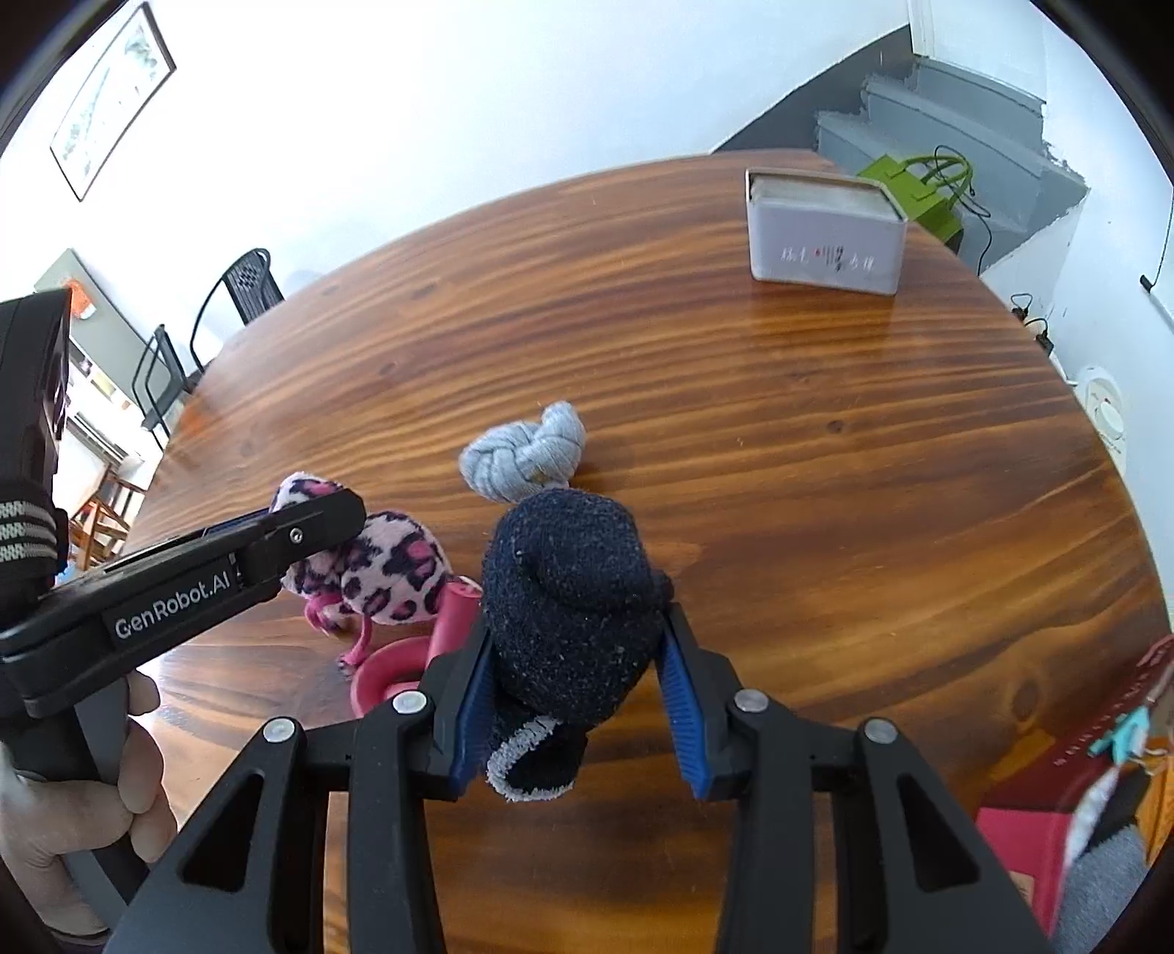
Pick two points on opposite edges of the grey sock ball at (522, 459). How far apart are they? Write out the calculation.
Physical size ≈ 5.6 cm
Edges: (466, 482), (585, 435)
Size in pixels = √((585 − 466)² + (482 − 435)²) = 128 px
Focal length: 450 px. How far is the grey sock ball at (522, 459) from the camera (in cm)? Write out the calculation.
Depth = focal length × physical size / size in pixels = 450 × 5.6 / 128 = 19.7 cm
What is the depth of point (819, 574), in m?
0.16
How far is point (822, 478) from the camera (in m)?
0.18
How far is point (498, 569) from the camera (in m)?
0.10
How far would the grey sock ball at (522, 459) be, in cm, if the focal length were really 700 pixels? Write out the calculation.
Depth = focal length × physical size / size in pixels = 700 × 5.6 / 128 = 30.6 cm
